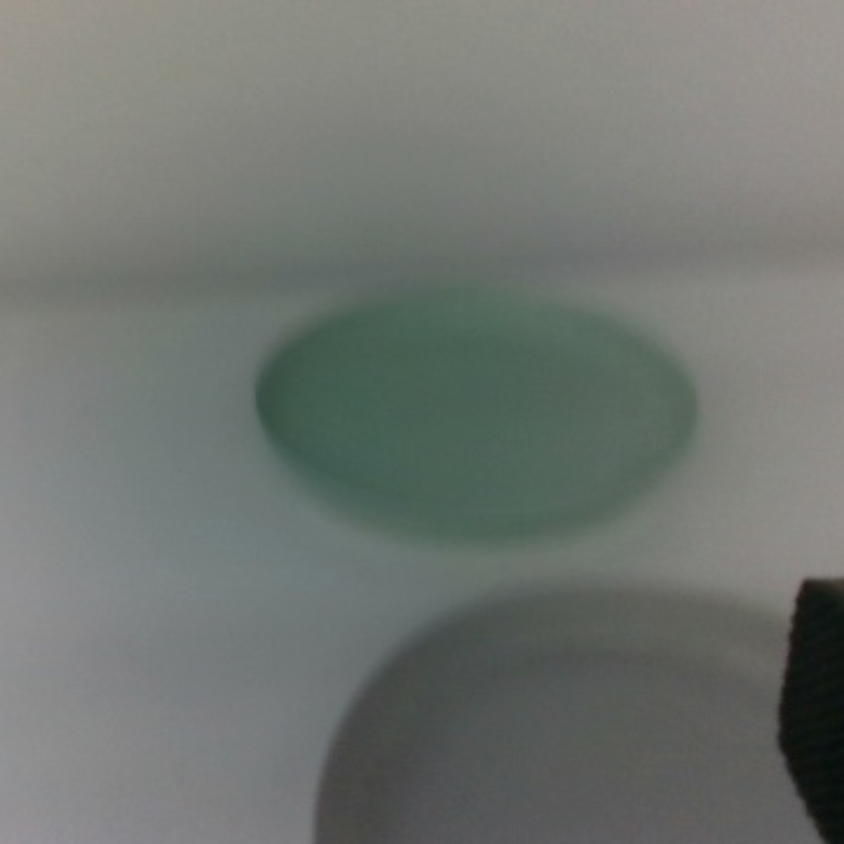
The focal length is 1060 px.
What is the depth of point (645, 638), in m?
0.349
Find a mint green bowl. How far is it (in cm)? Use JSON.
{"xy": [477, 416], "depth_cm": 45.4}
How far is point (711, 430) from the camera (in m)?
0.445
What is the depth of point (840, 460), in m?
0.426
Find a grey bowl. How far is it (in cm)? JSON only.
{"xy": [559, 727], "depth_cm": 32.3}
